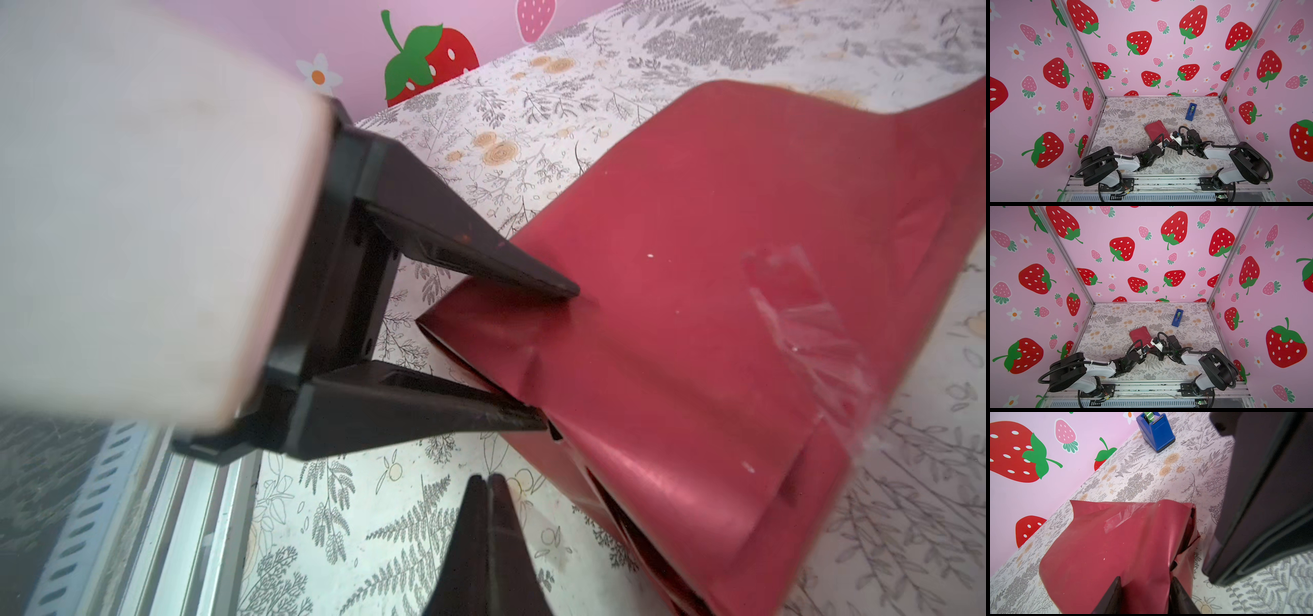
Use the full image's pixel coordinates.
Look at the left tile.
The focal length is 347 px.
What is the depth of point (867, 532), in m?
0.13
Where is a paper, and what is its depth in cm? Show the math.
Location: (719, 240)
Edge pixels: (636, 129), (887, 404)
Span in pixels = sqrt((887 - 636)**2 + (404 - 129)**2) = 372 px
Actual span ~ 14.2 cm
Distance from the camera = focal length * actual span / span in pixels = 347 * 14.2 / 372 = 13.2 cm
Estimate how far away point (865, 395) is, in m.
0.09
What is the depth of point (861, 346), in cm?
9.4
